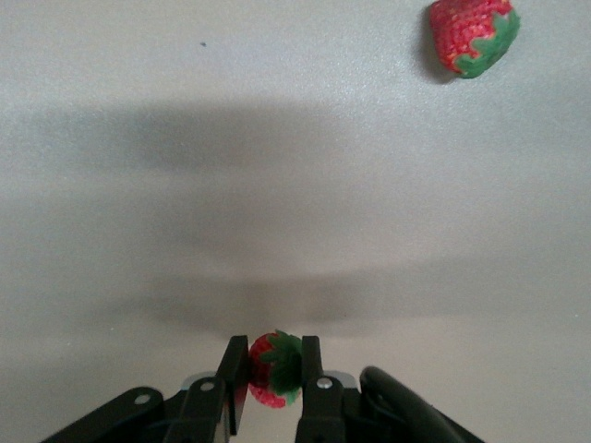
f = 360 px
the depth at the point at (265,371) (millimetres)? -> 154 mm.
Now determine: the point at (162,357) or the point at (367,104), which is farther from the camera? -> The point at (162,357).
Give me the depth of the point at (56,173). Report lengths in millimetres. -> 184 mm.
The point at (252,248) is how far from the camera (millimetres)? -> 195 mm.
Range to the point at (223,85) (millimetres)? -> 170 mm.
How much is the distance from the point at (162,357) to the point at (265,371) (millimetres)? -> 96 mm.
